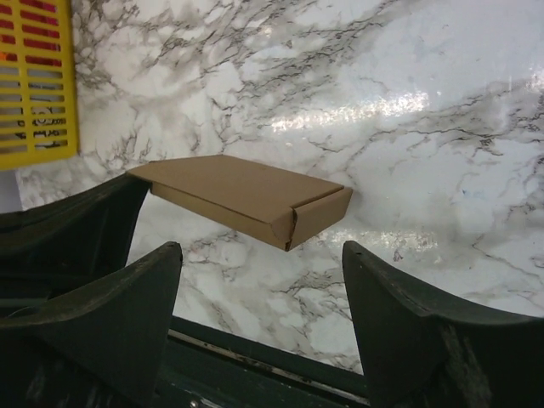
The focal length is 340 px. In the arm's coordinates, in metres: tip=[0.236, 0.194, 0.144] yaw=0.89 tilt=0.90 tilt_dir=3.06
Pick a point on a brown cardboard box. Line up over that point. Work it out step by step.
Brown cardboard box: at (278, 206)
Going straight down, the gripper lands at: (363, 207)
Gap right in the image: about -0.022 m
Gap up in the image: about 0.012 m
Image right, in the arm's axes = (cos(yaw), sin(yaw)) = (cos(0.89), sin(0.89)) = (0.629, 0.777)
Image up, in the arm's axes = (-sin(yaw), cos(yaw)) = (-0.777, 0.629)
Move = gap right * image right + gap up * image up = -0.022 * (0.629, 0.777) + 0.012 * (-0.777, 0.629) = (-0.023, -0.010) m
Target = tip + move = (0.236, 0.194) + (-0.023, -0.010) = (0.213, 0.184) m
Length of the move = sqrt((-0.023)^2 + (-0.010)^2) = 0.025 m
Lined up to begin with (within 0.02 m)? 0.025 >= 0.02, so no
